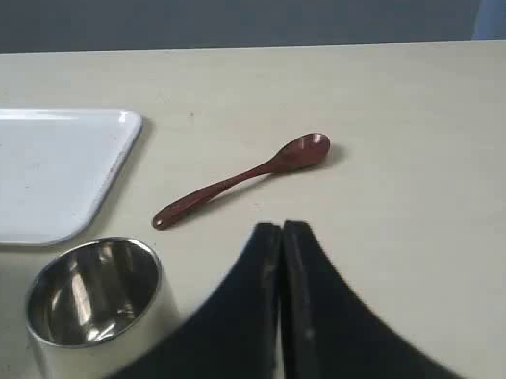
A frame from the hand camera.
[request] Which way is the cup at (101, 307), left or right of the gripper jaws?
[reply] left
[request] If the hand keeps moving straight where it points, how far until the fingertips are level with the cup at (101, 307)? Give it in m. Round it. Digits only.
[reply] 0.13
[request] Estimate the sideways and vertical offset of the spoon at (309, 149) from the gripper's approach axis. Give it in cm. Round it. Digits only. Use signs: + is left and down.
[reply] -3, 10
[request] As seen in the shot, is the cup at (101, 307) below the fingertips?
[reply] yes
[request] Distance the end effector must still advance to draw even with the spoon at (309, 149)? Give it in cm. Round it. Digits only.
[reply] 31
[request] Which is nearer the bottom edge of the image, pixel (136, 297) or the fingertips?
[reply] pixel (136, 297)
